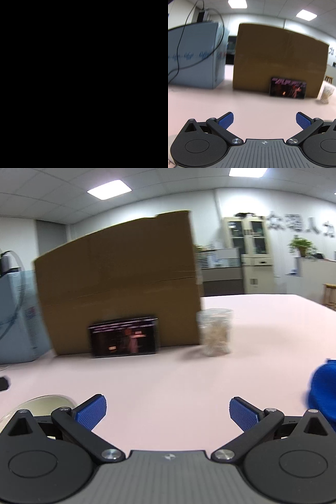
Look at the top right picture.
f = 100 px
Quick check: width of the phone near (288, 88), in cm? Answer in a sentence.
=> Width-wise, the phone near (288, 88) comes in at 7.3 cm.
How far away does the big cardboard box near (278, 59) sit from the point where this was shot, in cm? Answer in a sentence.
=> The picture puts the big cardboard box near (278, 59) at a depth of 35.9 cm.
